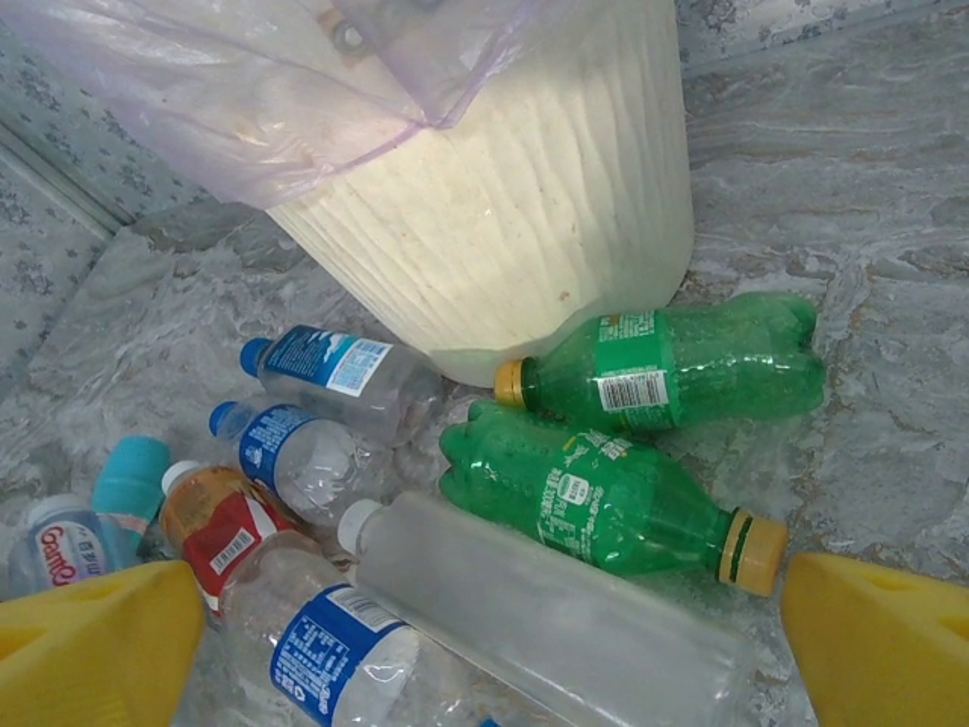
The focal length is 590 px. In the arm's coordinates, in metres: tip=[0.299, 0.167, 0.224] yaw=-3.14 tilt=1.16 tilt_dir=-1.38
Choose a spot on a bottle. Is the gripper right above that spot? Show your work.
Bottle: pixel (671, 367)
Where the gripper would land: (673, 716)
Gap right in the image ≈ 0.028 m
Gap up in the image ≈ 0.138 m
Image right, in the arm's axes = (cos(yaw), sin(yaw)) = (cos(-3.14), sin(-3.14)) = (-1.000, -0.002)
Image up, in the arm's axes = (-sin(yaw), cos(yaw)) = (0.002, -1.000)
Move = gap right × image right + gap up × image up = 0.028 × (-1.000, -0.002) + 0.138 × (0.002, -1.000) = (-0.028, -0.138) m
Target = tip + move = (0.299, 0.167) + (-0.028, -0.138) = (0.271, 0.029) m
Distance to move = √((-0.028)² + (-0.138)²) = 0.141 m
Lined up (within 0.02 m)? 0.141 ≥ 0.02, so no
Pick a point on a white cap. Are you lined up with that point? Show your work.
White cap: pixel (358, 514)
Where the gripper would land: (673, 716)
Gap right in the image ≈ -0.146 m
Gap up in the image ≈ 0.105 m
Image right, in the arm's axes = (cos(yaw), sin(yaw)) = (cos(-3.14), sin(-3.14)) = (-1.000, -0.002)
Image up, in the arm's axes = (-sin(yaw), cos(yaw)) = (0.002, -1.000)
Move = gap right × image right + gap up × image up = -0.146 × (-1.000, -0.002) + 0.105 × (0.002, -1.000) = (0.146, -0.105) m
Target = tip + move = (0.299, 0.167) + (0.146, -0.105) = (0.445, 0.062) m
Distance to move = √(0.146² + (-0.105)²) = 0.180 m
Lined up (within 0.02 m)? 0.180 ≥ 0.02, so no
